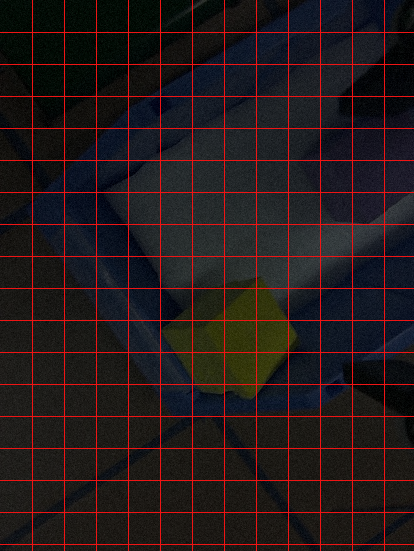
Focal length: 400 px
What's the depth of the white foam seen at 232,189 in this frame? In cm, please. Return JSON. {"estimate_cm": 32.4}
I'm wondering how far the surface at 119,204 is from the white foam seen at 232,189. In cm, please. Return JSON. {"estimate_cm": 9.1}
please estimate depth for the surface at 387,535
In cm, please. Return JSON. {"estimate_cm": 43.5}
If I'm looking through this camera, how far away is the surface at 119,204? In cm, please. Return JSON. {"estimate_cm": 31.1}
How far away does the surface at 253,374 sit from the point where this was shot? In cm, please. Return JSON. {"estimate_cm": 26.4}
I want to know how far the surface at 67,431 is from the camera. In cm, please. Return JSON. {"estimate_cm": 36.3}
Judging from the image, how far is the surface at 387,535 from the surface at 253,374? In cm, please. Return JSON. {"estimate_cm": 32.6}
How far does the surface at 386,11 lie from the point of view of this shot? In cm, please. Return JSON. {"estimate_cm": 30.3}
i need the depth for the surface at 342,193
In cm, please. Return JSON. {"estimate_cm": 29.6}
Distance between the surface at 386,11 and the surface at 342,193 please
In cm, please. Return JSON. {"estimate_cm": 14.6}
